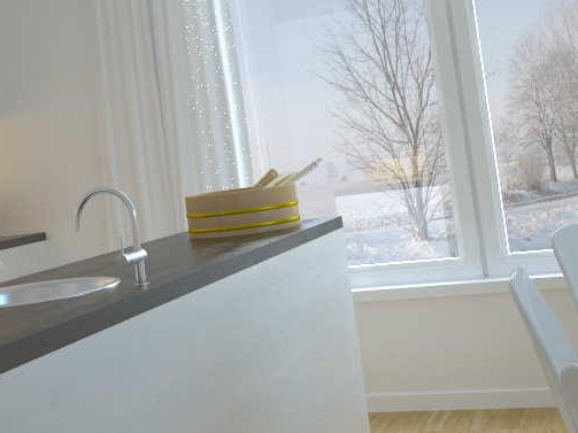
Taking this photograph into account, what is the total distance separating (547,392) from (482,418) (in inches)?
12.1

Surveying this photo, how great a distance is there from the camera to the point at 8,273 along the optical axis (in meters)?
4.75

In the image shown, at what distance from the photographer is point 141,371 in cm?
199

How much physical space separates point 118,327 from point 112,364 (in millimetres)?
73

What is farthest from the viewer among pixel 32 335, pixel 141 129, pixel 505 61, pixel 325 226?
pixel 141 129

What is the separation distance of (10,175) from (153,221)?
0.87 m

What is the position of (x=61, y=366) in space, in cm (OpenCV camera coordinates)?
(-38, 25, 171)

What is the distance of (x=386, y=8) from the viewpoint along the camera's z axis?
15.1 feet

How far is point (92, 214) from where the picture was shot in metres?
5.02

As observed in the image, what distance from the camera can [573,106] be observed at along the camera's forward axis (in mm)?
4411

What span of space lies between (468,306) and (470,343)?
16cm

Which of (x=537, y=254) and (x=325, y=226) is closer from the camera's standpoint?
(x=325, y=226)

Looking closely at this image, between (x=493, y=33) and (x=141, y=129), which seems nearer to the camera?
(x=493, y=33)

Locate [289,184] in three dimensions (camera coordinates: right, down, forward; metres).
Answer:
(0.00, -0.11, 3.36)

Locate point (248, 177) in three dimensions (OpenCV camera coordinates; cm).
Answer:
(-19, -18, 473)

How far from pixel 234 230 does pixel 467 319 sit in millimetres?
1638

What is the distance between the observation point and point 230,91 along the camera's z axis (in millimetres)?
4686

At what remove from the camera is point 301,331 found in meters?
3.00

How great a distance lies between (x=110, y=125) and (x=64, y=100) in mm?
317

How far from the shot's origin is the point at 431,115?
180 inches

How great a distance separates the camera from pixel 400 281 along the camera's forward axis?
15.3ft

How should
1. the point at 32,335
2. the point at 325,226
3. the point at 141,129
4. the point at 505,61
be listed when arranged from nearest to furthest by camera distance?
the point at 32,335 < the point at 325,226 < the point at 505,61 < the point at 141,129

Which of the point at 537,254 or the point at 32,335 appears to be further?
the point at 537,254
